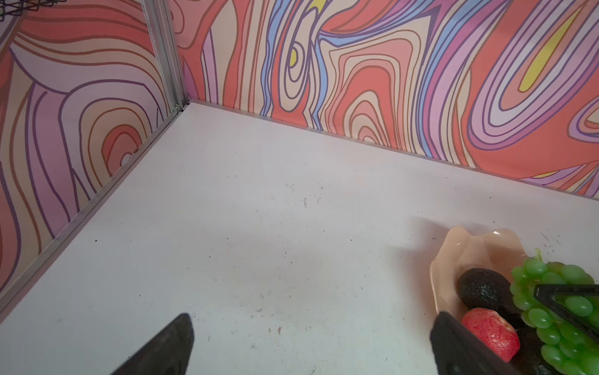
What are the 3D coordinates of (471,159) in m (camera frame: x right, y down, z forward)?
(0.441, -0.066, 0.597)

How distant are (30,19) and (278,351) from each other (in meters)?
0.480

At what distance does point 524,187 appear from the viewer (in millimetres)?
559

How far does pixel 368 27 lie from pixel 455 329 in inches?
20.21

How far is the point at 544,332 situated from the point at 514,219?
1.037 feet

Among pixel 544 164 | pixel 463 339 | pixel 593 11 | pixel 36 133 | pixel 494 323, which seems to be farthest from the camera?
pixel 544 164

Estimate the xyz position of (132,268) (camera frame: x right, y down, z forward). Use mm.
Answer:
(-222, 101, 329)

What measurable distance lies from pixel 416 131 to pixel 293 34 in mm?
350

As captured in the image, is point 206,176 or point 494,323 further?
point 206,176

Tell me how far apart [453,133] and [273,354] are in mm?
578

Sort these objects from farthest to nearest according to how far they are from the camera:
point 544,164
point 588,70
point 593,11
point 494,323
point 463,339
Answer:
point 544,164 > point 588,70 > point 593,11 > point 494,323 > point 463,339

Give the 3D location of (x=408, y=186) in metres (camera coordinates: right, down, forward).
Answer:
(0.235, -0.003, 0.506)

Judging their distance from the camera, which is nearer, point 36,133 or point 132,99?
point 36,133

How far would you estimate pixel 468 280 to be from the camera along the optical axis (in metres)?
0.334

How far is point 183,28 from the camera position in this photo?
0.519m

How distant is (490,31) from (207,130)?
1.895ft

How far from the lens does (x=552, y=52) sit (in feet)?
1.415

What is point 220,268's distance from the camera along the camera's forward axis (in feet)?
1.130

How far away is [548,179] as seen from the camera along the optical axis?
595 millimetres

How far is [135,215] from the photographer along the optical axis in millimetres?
378

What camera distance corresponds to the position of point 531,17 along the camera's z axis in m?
0.407

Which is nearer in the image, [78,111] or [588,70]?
[78,111]

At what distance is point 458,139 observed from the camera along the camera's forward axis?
570 mm
